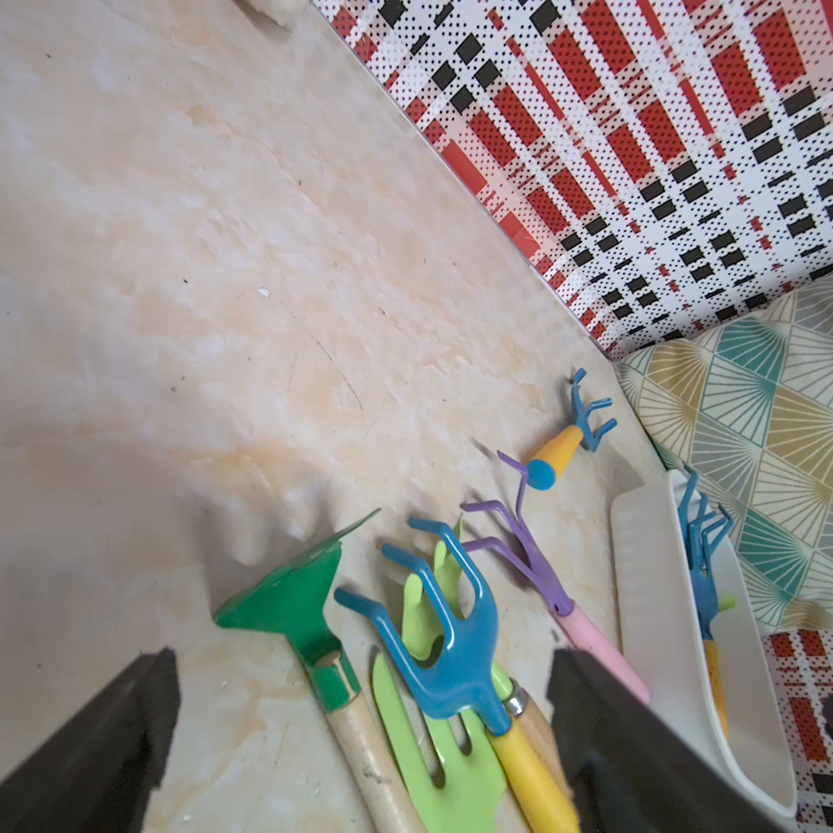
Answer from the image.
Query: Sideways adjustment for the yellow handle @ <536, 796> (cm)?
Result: Right: 9.3 cm
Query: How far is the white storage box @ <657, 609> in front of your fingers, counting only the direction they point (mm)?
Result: Roughly 214 mm
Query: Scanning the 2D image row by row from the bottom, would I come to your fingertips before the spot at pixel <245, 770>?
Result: No
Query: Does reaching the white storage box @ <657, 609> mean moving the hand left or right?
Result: Right
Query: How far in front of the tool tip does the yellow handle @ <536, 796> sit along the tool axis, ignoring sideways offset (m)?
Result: Roughly 0.072 m
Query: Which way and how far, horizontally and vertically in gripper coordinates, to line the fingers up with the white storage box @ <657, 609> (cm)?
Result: Right: 24.5 cm / down: 22.3 cm
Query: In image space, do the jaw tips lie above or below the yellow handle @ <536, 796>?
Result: Above
